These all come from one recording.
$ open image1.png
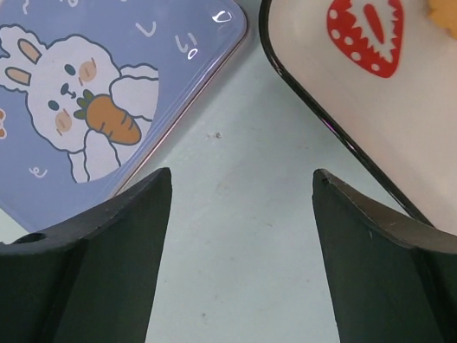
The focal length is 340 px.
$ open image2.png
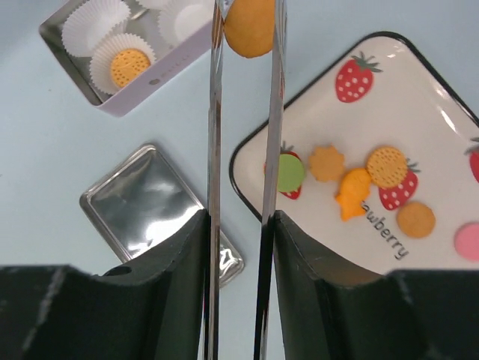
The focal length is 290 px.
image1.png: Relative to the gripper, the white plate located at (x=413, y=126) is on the right.
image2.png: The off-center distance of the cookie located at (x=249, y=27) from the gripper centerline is 0.5 cm to the right.
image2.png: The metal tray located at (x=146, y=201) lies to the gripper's left.
